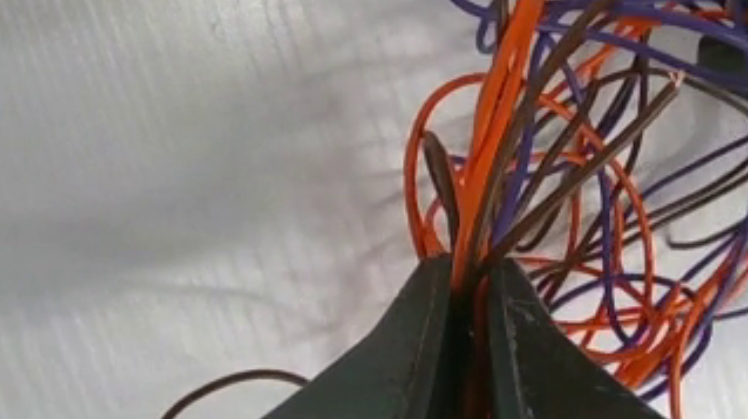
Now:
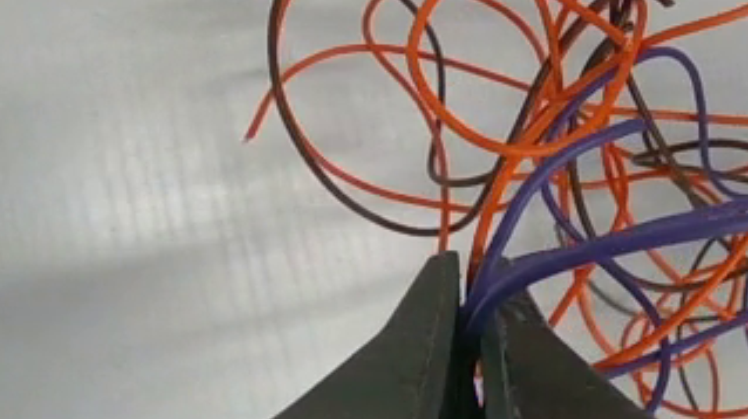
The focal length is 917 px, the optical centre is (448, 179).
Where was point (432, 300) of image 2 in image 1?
on the gripper
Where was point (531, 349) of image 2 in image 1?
on the gripper
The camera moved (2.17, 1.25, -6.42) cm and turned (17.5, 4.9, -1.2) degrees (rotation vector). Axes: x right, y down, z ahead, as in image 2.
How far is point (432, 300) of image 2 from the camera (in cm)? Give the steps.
Same point in image 1: it moves with the camera, so can't triangulate
Estimated depth ≈ 12.0 cm
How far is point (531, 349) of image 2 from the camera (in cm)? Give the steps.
Same point in image 1: it moves with the camera, so can't triangulate
Estimated depth ≈ 10.1 cm
